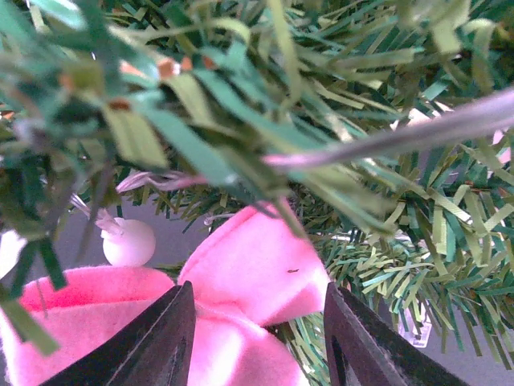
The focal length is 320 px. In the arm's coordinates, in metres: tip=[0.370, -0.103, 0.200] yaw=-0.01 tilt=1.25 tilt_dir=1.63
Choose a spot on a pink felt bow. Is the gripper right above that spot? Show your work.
Pink felt bow: at (258, 277)
Where the gripper would land: (271, 327)
Gap right in the image ~ -0.002 m
Gap up in the image ~ 0.012 m
Image right, in the arm's axes = (cos(yaw), sin(yaw)) = (cos(-0.01), sin(-0.01)) = (1.000, -0.010)
Image up, in the arm's axes = (-sin(yaw), cos(yaw)) = (0.010, 1.000)
Move = gap right * image right + gap up * image up = -0.002 * (1.000, -0.010) + 0.012 * (0.010, 1.000) = (-0.002, 0.012) m
Target = tip + move = (0.370, -0.103) + (-0.002, 0.012) = (0.368, -0.091) m
Distance to move = sqrt((-0.002)**2 + 0.012**2) = 0.012 m
Lined up (within 0.02 m)? 0.012 < 0.02, so yes
